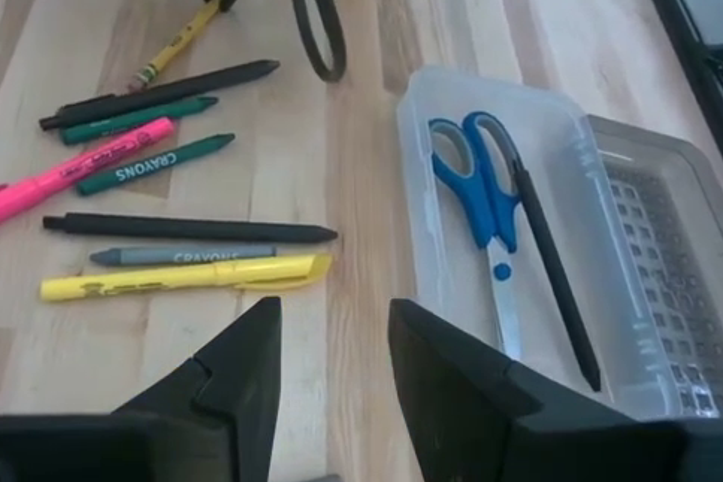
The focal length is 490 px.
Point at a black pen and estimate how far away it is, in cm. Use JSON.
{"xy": [108, 105], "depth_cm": 25.3}
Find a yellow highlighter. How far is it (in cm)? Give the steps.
Position in the image: (278, 273)
Opposite edges: (40, 289), (326, 270)
Apparent span = √((326 − 40)² + (289 − 270)²) = 287 px
Real span ≈ 13.3 cm
Distance from the camera = focal length × real span / apparent span = 490 × 13.3 / 287 = 22.7 cm
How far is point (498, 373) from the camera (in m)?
0.070
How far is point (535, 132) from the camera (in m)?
0.352
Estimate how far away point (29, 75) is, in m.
0.252
